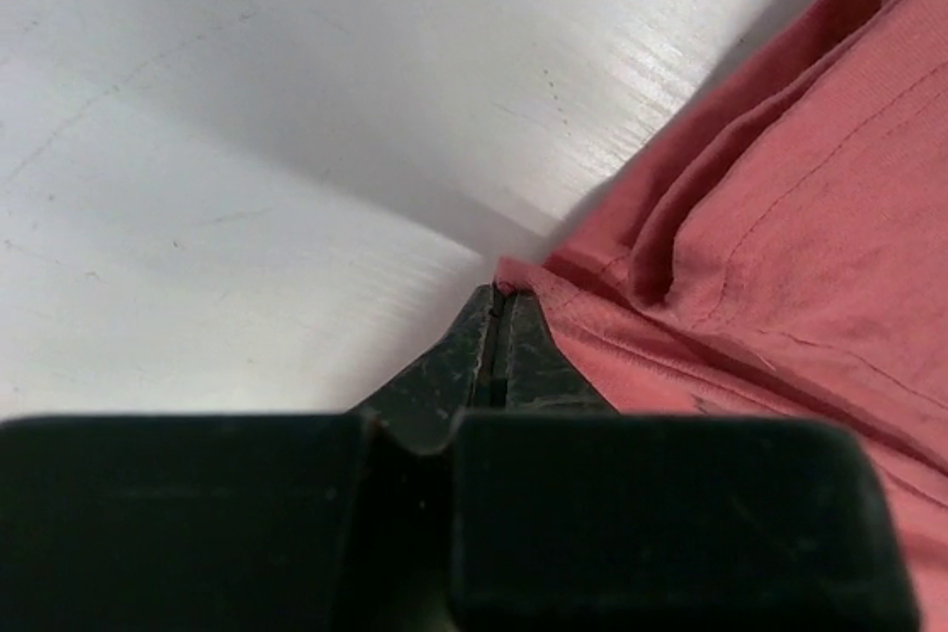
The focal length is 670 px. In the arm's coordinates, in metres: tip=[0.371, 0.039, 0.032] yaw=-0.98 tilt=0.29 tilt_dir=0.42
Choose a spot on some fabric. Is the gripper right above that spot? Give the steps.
Fabric: at (848, 241)
Spot straight below the gripper: (507, 264)
Gap right in the image ≈ 0.075 m
Gap up in the image ≈ 0.013 m
Image right, in the arm's axes = (cos(yaw), sin(yaw)) = (cos(-0.98), sin(-0.98)) = (0.557, -0.830)
Image up, in the arm's axes = (-sin(yaw), cos(yaw)) = (0.830, 0.557)
Move = gap right · image right + gap up · image up = 0.075 · (0.557, -0.830) + 0.013 · (0.830, 0.557) = (0.053, -0.055) m
Goal = tip + move = (0.371, 0.039) + (0.053, -0.055) = (0.424, -0.016) m
Distance to move = √(0.053² + (-0.055)²) = 0.076 m
Lined up (within 0.02 m)? 0.076 ≥ 0.02, so no
